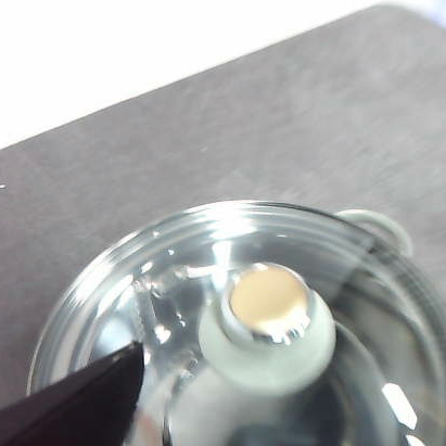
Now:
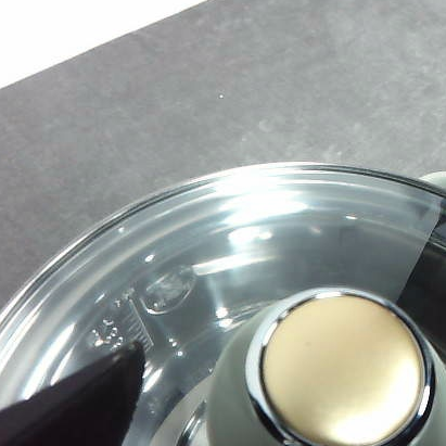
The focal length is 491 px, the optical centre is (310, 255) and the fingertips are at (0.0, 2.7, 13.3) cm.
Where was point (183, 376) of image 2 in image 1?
[183, 339]
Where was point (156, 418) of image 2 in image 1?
[167, 366]
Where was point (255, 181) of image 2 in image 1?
[228, 212]
